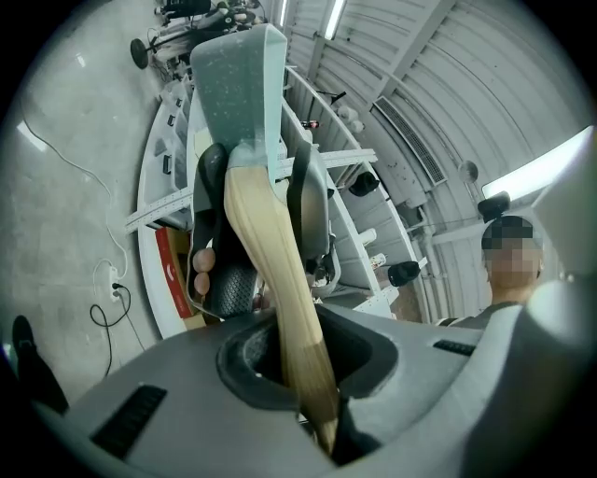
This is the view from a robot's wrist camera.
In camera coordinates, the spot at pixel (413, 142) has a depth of 1074 mm.
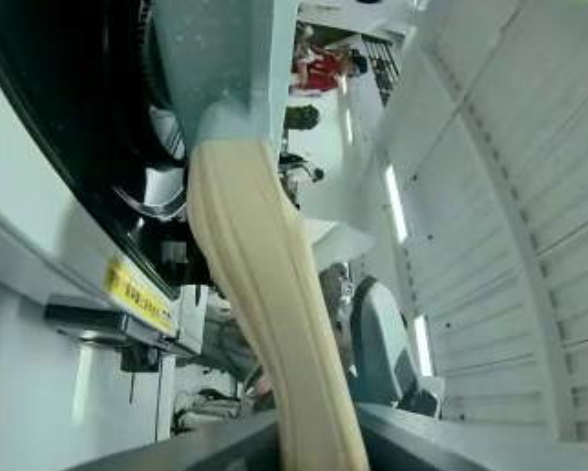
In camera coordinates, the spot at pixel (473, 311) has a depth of 2266 mm.
